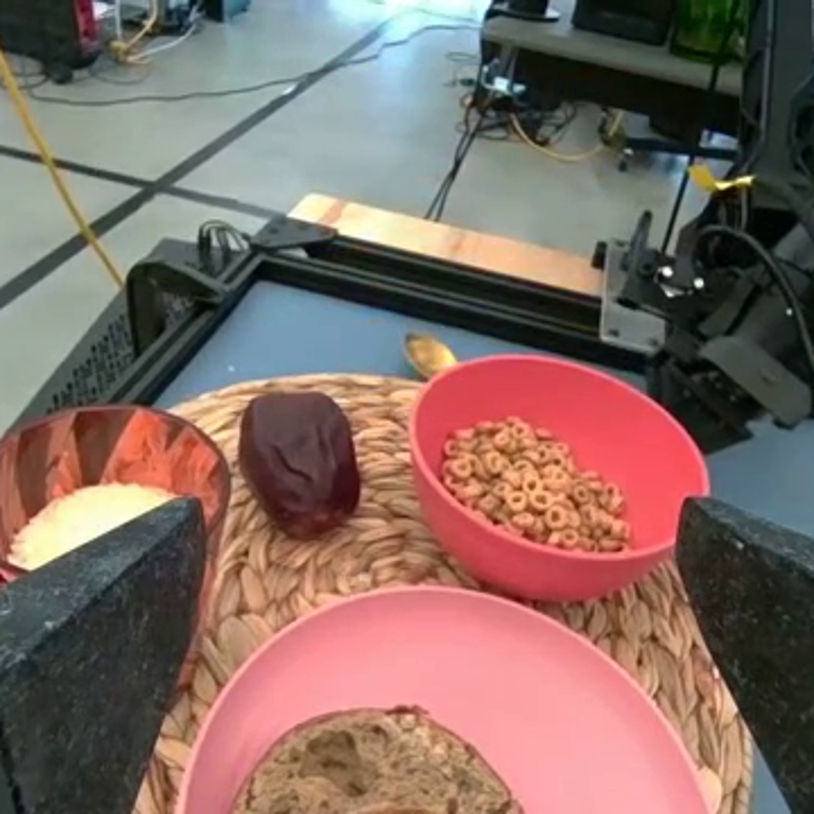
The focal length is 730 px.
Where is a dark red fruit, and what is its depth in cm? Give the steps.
Location: (295, 451)
Edge pixels: (298, 394), (298, 537)
Apparent size = 537 - 394 = 143 px
Physical size ≈ 7.4 cm
Distance = focal length · physical size / apparent size = 730 · 7.4 / 143 = 37.8 cm
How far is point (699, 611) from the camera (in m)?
0.102
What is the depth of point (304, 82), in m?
3.730
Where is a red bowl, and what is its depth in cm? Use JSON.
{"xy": [627, 439], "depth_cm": 40.7}
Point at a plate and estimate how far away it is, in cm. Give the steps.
Location: (451, 652)
Edge pixels: (218, 699), (647, 699)
Apparent size = 647 - 218 = 429 px
Physical size ≈ 17.9 cm
Distance = focal length · physical size / apparent size = 730 · 17.9 / 429 = 30.5 cm
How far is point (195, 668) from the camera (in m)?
0.331
